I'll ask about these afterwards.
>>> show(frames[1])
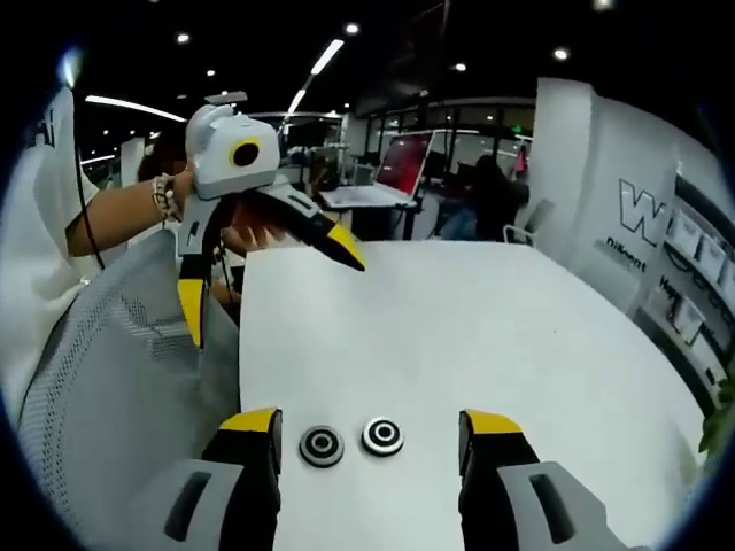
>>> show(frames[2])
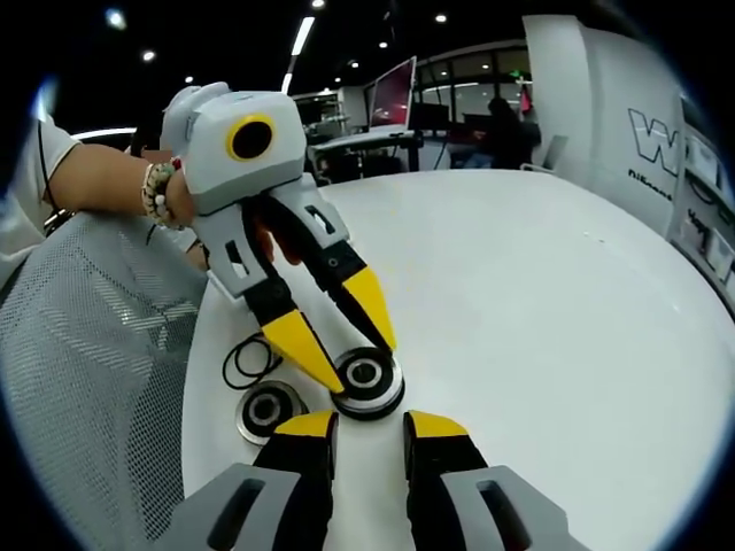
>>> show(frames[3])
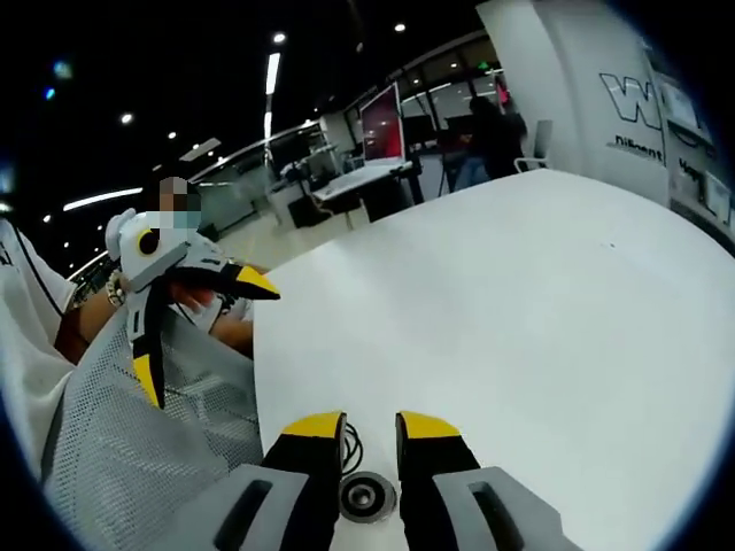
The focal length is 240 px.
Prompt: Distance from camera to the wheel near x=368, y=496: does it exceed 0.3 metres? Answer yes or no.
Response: no

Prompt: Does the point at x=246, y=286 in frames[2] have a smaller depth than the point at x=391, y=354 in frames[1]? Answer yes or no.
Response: yes

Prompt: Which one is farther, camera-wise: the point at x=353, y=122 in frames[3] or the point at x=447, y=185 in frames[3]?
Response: the point at x=353, y=122 in frames[3]

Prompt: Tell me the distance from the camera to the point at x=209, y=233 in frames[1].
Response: roughly 0.167 metres

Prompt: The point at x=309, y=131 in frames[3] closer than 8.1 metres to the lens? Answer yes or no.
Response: yes

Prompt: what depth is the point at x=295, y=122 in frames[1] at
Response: roughly 3.741 metres

